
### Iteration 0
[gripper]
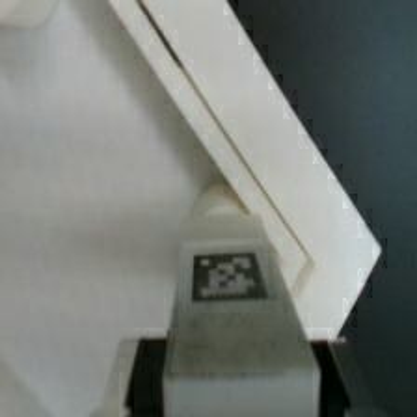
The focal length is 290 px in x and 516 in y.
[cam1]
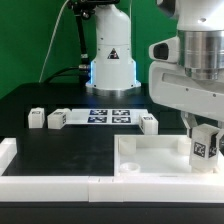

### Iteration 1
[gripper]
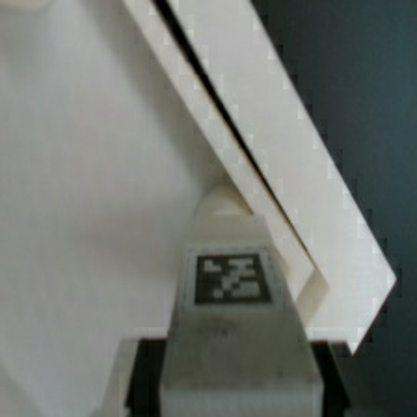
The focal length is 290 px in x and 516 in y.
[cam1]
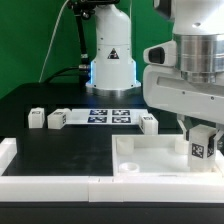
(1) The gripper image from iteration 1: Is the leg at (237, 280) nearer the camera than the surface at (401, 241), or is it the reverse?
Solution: Comparing how far the leg at (237, 280) and the surface at (401, 241) are from the camera, the nearer is the leg at (237, 280).
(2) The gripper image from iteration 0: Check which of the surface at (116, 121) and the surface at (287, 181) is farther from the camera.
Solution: Looking at the surface at (116, 121) and the surface at (287, 181), the one further back is the surface at (116, 121).
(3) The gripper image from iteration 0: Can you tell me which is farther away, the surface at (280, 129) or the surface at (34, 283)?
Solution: Of the surface at (280, 129) and the surface at (34, 283), the more distant from the viewpoint is the surface at (34, 283).
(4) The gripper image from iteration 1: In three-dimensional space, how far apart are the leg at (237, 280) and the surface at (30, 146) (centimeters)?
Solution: Straight-line distance, the leg at (237, 280) to the surface at (30, 146): 11.2 cm.
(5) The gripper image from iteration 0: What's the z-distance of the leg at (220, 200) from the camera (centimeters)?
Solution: Relative to the camera, the leg at (220, 200) sits at a depth of 13.1 cm.
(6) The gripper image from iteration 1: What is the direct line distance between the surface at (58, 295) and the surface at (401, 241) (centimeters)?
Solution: The straight-line distance between the surface at (58, 295) and the surface at (401, 241) is 16.9 cm.
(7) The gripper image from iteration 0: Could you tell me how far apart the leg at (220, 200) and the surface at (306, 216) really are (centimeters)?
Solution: The distance separating the leg at (220, 200) and the surface at (306, 216) is roughly 3.7 cm.
